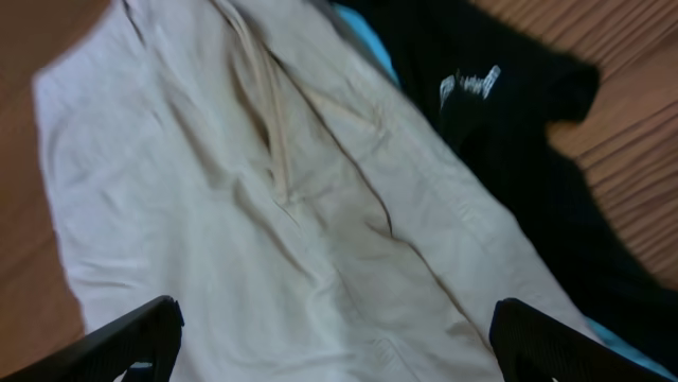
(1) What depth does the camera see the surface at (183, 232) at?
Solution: Depth: 21.6cm.
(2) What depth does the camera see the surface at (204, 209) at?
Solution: Depth: 20.8cm.
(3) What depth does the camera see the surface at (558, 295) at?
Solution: Depth: 17.8cm.
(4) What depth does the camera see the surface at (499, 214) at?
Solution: Depth: 18.4cm.
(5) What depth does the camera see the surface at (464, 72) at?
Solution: Depth: 20.1cm.
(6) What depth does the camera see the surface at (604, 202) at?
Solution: Depth: 19.3cm.
